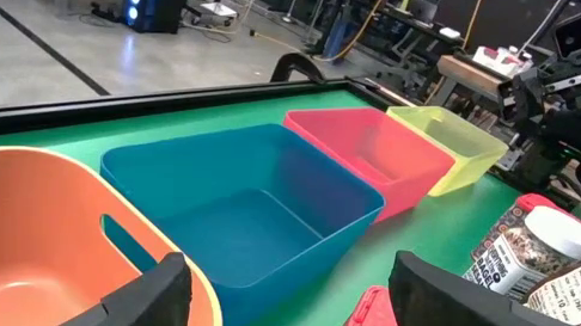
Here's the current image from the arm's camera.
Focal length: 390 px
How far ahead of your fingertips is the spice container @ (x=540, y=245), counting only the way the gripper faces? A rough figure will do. About 17 centimeters.
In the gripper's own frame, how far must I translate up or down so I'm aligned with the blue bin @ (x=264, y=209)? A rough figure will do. 8 centimeters down.
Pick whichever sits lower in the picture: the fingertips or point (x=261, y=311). Point (x=261, y=311).
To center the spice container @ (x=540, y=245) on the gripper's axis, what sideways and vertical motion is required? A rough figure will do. 21 centimeters to the right, 7 centimeters down.
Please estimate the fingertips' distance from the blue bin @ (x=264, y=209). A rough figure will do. About 27 centimeters.
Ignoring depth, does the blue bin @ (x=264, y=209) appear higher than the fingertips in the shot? Yes.
